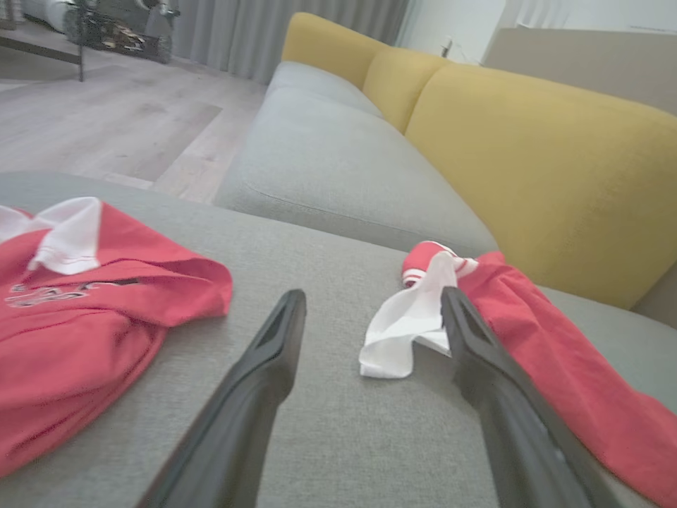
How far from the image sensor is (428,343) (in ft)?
0.78

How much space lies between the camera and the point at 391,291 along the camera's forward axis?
33.6 centimetres

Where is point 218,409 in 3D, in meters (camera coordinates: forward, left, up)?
(0.066, 0.023, -0.030)

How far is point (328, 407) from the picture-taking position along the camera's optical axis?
208 mm

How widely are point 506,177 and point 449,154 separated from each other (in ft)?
1.08

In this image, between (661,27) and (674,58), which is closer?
(674,58)

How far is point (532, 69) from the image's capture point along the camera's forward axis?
50.12 inches

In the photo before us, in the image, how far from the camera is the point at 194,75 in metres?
2.76

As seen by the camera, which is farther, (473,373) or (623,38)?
(623,38)

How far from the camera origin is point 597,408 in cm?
23.3

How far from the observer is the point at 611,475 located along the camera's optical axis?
0.21m

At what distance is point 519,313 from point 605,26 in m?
1.69

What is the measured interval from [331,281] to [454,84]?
114.7 cm

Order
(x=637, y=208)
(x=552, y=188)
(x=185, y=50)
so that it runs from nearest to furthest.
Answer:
(x=637, y=208)
(x=552, y=188)
(x=185, y=50)

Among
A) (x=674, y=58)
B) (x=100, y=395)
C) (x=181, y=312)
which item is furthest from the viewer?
(x=674, y=58)

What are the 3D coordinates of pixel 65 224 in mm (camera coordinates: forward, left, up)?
(241, 180, 19)

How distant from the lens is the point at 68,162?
110.2 cm

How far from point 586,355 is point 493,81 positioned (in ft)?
3.21

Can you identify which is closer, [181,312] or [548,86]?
[181,312]

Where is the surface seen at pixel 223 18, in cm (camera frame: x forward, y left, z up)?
(306.9, 97.0, 200.7)

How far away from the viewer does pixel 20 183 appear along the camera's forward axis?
346 mm

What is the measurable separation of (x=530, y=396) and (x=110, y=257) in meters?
0.26

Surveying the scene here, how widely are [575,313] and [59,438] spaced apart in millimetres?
516
